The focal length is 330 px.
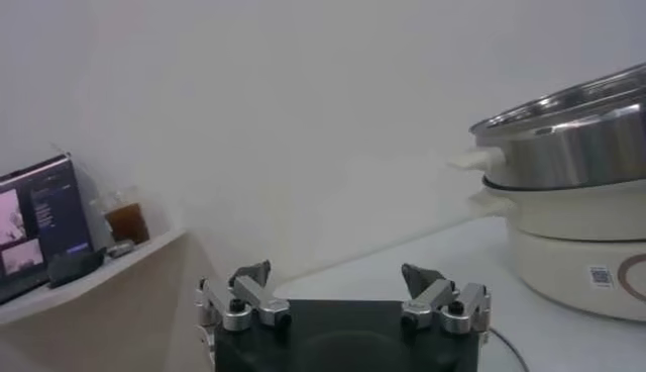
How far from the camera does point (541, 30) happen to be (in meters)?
0.666

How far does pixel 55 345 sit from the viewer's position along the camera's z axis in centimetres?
85.4

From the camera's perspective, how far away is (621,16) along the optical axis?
65.5cm

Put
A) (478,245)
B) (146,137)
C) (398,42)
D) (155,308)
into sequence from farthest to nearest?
(155,308), (146,137), (398,42), (478,245)

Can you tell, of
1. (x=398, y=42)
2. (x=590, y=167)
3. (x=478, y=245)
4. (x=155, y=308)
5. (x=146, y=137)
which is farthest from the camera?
(x=155, y=308)

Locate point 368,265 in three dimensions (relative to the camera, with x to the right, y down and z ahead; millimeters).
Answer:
(93, 164, 701)

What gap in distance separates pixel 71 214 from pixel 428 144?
32.63 inches

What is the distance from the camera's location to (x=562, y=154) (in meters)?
0.314

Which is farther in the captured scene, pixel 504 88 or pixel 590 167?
pixel 504 88

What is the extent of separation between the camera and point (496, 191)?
1.303ft

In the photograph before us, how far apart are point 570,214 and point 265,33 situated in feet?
2.059

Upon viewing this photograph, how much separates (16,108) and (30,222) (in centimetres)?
26.8

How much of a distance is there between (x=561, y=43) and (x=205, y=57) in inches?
29.19

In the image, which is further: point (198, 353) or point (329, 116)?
point (198, 353)

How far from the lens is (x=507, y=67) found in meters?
0.680

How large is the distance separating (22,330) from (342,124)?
0.965 metres

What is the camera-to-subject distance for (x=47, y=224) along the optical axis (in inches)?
30.26

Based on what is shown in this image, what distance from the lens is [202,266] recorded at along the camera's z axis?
0.806 m

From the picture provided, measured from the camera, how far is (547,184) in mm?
334

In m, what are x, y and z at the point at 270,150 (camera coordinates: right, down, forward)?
(-0.122, -0.083, 0.743)

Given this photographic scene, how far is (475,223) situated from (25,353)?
1.167 meters

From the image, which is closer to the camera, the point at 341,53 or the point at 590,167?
the point at 590,167

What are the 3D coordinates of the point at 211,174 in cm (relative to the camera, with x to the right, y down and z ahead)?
(-26.0, -3.0, 76.3)
